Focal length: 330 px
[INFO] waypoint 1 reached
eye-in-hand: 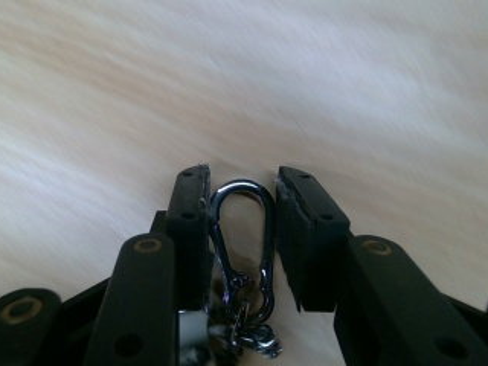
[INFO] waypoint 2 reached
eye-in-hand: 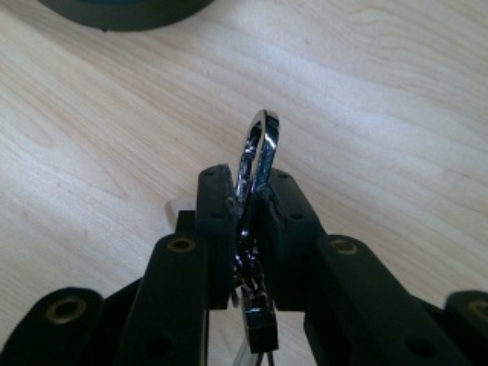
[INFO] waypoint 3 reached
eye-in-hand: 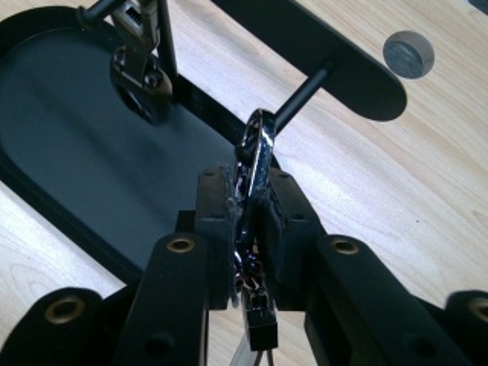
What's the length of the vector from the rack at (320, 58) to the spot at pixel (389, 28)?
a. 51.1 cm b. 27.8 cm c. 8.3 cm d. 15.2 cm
b
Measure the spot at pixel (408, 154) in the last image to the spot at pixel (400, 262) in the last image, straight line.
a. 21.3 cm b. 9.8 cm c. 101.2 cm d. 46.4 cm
b
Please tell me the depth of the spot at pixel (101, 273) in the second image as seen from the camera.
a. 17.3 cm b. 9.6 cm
a
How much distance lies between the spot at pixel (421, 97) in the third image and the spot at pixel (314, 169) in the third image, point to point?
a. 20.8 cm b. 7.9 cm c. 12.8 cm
c
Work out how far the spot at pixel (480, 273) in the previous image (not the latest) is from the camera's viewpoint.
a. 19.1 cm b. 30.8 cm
a
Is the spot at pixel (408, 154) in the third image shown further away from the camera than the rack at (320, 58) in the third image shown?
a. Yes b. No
a
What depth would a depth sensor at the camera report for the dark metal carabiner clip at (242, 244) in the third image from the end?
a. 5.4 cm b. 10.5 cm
b
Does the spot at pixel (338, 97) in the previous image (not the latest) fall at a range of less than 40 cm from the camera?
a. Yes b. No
a
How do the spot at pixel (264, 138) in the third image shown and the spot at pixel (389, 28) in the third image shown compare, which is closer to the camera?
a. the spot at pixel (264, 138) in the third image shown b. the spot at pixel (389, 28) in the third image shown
a
